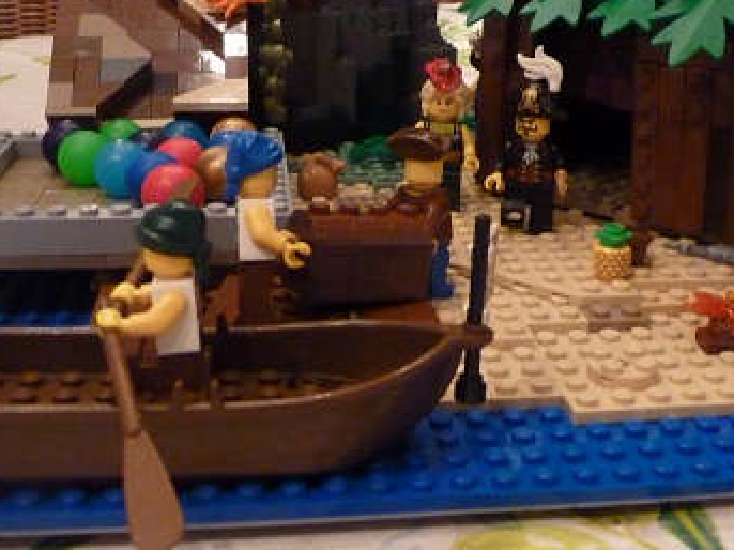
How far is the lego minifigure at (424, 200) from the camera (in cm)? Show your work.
Opposite edges: (415, 128), (427, 297)
Physical size ≈ 4.4 cm
Apparent size = √((427 − 415)² + (297 − 128)²) = 169 px
Focal length ≈ 1000 px
Distance = focal length × physical size / apparent size = 1000 × 4.4 / 169 = 26.0 cm
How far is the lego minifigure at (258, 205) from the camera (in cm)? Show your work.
Opposite edges: (255, 131), (291, 269)
Physical size ≈ 3.3 cm
Apparent size = √((291 − 255)² + (269 − 131)²) = 143 px
Distance = focal length × physical size / apparent size = 1000 × 3.3 / 143 = 23.1 cm
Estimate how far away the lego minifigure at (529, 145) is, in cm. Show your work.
Opposite edges: (558, 60), (513, 228)
Physical size ≈ 5.3 cm
Apparent size = √((558 − 513)² + (228 − 60)²) = 174 px
Distance = focal length × physical size / apparent size = 1000 × 5.3 / 174 = 30.5 cm
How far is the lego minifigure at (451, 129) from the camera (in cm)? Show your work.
Opposite edges: (440, 56), (453, 210)
Physical size ≈ 5.0 cm
Apparent size = √((453 − 440)² + (210 − 56)²) = 155 px
Distance = focal length × physical size / apparent size = 1000 × 5.0 / 155 = 32.3 cm
